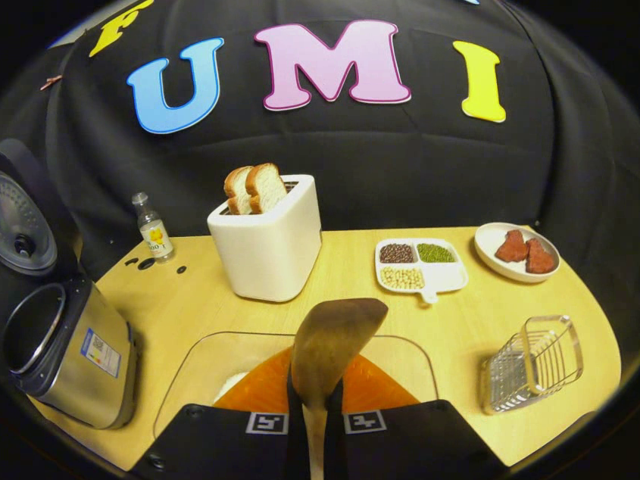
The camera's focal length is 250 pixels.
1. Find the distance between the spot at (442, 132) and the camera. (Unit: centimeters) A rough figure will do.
Approx. 52 cm.
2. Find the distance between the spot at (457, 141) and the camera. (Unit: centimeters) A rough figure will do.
Approx. 53 cm.
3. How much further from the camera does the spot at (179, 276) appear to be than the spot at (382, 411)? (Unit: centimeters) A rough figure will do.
Approx. 40 cm.
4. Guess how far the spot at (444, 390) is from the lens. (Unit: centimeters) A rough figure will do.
Approx. 20 cm.
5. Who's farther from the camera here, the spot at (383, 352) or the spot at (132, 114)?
The spot at (132, 114).
